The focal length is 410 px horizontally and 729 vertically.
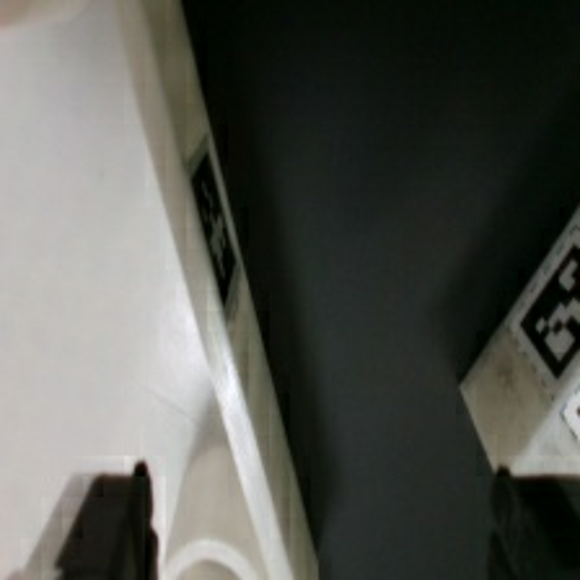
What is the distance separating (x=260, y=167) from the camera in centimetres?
12.2

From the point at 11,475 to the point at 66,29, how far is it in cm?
9.1

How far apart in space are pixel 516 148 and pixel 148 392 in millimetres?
123

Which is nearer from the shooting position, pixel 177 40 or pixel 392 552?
pixel 177 40

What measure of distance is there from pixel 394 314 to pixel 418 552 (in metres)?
0.056

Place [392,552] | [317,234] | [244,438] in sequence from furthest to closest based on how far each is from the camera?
[392,552], [317,234], [244,438]

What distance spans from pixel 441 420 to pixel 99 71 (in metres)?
0.123

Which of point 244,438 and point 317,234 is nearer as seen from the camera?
point 244,438

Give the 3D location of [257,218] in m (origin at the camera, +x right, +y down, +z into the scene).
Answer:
(-0.011, -0.012, 0.125)

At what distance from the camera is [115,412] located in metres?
0.139

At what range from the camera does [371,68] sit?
0.116 metres

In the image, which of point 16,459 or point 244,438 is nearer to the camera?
point 244,438

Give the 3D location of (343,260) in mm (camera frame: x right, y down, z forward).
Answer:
(15, -4, 128)

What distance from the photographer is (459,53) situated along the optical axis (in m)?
0.115

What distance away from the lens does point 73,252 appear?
0.127 meters

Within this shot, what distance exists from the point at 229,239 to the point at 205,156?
0.015 meters

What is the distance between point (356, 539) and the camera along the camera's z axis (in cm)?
15.0

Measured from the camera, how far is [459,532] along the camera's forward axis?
0.150m

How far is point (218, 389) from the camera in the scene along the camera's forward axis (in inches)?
4.02

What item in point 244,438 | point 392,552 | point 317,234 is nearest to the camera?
point 244,438

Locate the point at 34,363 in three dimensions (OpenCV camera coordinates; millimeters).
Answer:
(-85, 15, 135)

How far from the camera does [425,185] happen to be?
4.84 inches

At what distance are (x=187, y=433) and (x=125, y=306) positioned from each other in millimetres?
32
